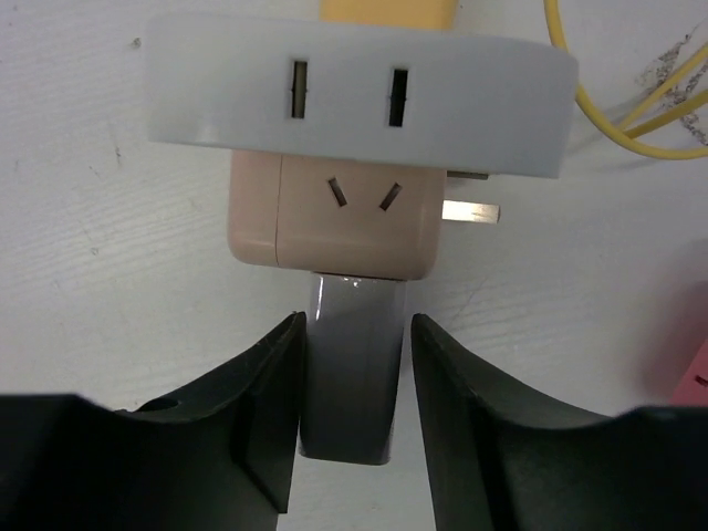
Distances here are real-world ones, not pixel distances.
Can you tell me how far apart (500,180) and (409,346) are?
2.97 inches

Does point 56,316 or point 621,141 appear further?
point 56,316

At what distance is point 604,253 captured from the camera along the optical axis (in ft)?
0.554

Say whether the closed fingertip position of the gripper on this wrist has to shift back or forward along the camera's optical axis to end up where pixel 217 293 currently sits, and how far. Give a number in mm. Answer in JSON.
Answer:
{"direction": "forward", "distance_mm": 31}

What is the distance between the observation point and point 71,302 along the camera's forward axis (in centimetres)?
18.5

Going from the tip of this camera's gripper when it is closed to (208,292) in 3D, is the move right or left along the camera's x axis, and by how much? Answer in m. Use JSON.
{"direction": "left", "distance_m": 0.063}

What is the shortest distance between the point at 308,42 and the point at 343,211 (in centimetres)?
4.4

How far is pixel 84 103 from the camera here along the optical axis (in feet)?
0.552

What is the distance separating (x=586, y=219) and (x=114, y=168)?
0.187 m

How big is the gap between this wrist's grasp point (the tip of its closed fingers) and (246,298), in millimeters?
57

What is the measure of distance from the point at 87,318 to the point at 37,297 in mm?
24

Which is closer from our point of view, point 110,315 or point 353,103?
point 353,103

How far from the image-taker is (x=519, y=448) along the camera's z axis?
4.7cm

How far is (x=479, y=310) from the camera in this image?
0.577 ft

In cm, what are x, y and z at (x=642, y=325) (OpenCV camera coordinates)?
(11.3, 2.1, 17.4)

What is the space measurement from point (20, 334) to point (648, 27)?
280 mm

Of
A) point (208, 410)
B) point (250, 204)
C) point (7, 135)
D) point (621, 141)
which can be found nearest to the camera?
point (208, 410)

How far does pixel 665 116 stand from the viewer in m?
0.158

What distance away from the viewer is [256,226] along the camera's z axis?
0.114 m

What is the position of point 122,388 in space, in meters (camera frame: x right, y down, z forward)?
(-0.107, 0.052, 0.191)

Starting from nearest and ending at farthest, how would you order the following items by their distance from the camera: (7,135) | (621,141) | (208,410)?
1. (208,410)
2. (621,141)
3. (7,135)

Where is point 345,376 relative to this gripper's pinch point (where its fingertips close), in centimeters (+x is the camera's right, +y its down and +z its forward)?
(-0.4, 1.3, -1.9)

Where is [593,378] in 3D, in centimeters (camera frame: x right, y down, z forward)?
(9.5, 4.4, 17.9)

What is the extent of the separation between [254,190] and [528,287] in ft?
0.376

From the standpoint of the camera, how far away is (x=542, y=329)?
0.176m

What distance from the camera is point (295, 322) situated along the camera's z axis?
132mm

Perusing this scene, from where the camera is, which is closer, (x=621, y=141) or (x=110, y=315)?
(x=621, y=141)
